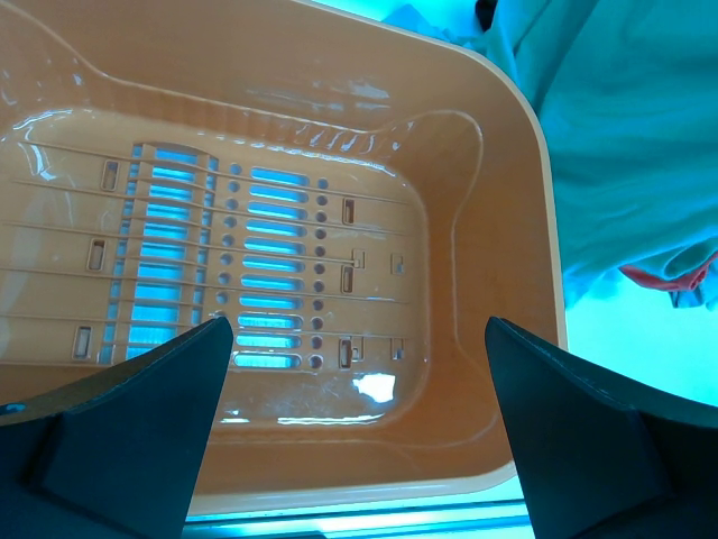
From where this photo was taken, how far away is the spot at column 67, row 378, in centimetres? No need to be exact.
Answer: 30 centimetres
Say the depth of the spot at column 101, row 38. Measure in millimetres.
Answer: 278 millimetres
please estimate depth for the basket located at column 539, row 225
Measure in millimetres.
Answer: 288 millimetres
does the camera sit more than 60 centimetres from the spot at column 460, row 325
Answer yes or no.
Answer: no
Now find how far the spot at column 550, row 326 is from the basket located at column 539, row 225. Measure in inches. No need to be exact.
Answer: 3 inches
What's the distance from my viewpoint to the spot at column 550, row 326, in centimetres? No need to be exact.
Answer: 27 centimetres
